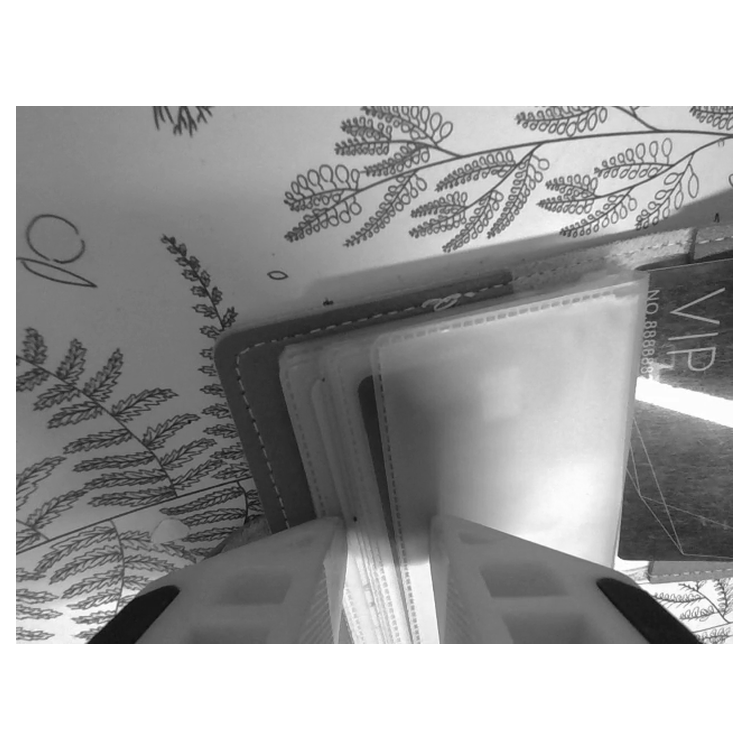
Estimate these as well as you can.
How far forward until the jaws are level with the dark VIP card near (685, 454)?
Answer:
~18 mm
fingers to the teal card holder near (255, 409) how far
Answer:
~40 mm
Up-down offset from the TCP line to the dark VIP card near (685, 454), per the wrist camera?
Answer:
up: 8 mm
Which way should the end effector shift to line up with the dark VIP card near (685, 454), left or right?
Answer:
right
